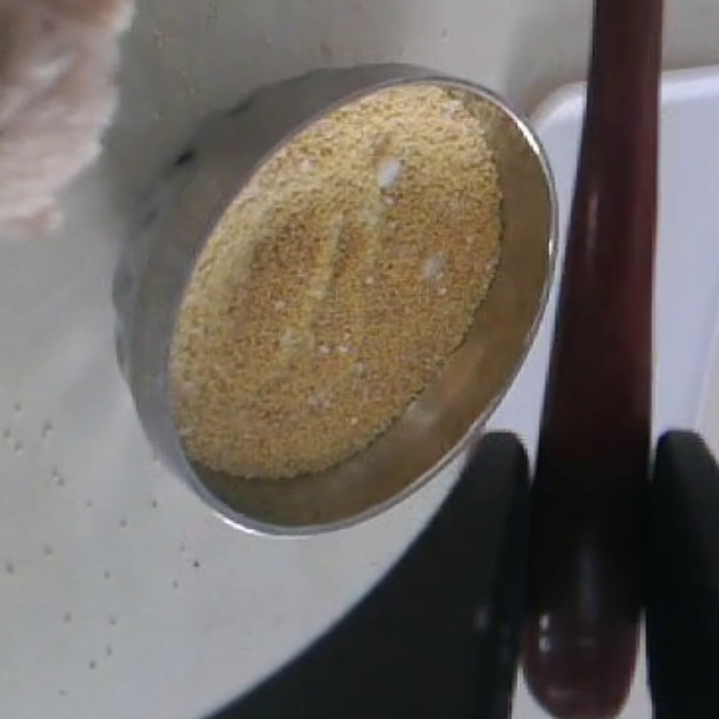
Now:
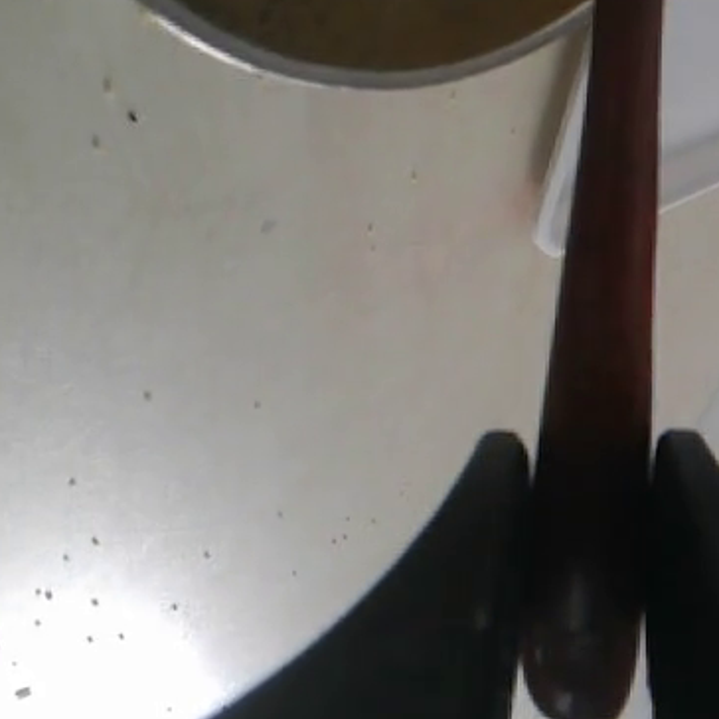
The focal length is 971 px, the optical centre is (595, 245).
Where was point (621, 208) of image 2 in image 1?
moved
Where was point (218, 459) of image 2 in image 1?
out of view
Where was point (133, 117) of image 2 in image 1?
[195, 564]
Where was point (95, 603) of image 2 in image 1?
out of view
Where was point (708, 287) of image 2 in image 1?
hidden
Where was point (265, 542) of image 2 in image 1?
out of view
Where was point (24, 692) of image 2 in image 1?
out of view
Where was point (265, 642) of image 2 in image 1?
out of view
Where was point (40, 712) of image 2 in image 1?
out of view
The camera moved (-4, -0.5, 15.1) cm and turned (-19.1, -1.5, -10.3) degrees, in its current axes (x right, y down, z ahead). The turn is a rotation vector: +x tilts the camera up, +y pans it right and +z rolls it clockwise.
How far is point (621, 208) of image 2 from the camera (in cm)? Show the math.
In image 1: it moved, so can't triangulate
Depth by eye ≈ 11.1 cm
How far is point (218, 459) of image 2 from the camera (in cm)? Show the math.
In image 1: out of view, so can't triangulate
Depth by eye ≈ 31.0 cm
